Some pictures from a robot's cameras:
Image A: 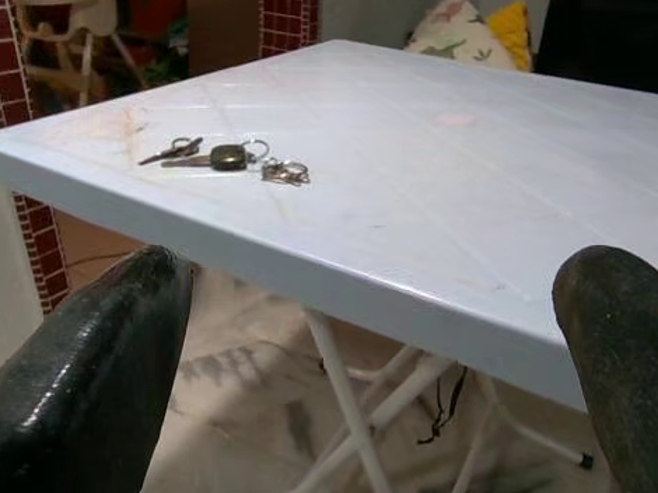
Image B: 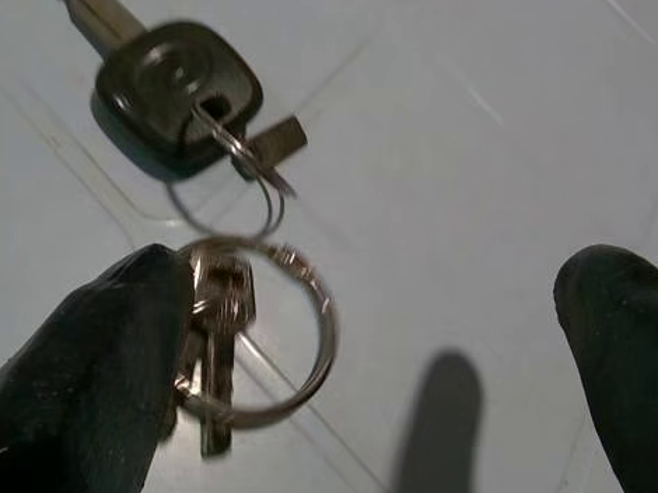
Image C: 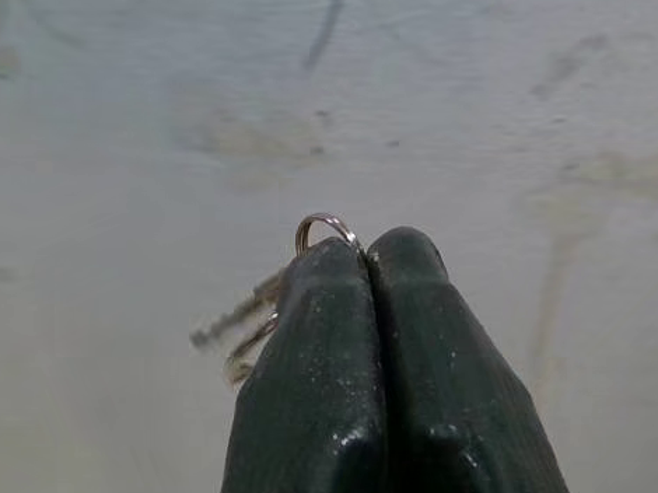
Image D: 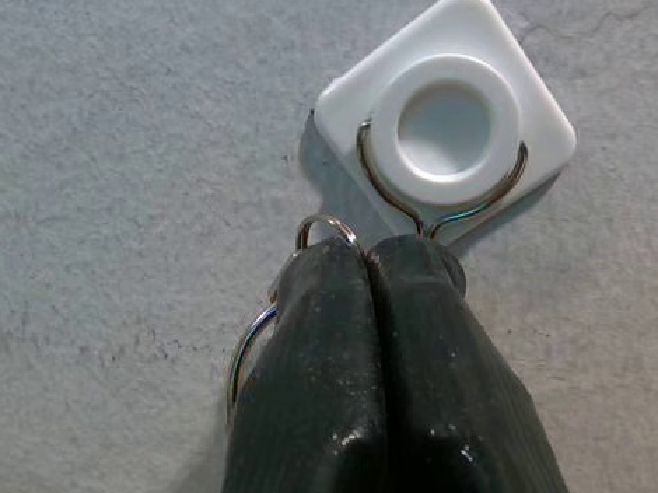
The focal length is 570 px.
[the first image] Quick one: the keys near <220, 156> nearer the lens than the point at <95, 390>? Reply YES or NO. NO
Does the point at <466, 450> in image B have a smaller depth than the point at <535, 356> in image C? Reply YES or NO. YES
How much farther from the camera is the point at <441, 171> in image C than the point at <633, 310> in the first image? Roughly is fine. 31 centimeters
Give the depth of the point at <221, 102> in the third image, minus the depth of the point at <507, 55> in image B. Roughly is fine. 21 centimeters
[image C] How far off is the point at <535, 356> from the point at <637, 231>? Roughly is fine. approx. 12 centimeters
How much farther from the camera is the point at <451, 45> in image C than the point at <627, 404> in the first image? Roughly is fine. 27 centimeters
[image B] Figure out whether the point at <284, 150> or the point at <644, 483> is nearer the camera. the point at <644, 483>
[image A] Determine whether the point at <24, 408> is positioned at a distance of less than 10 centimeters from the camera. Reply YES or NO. YES
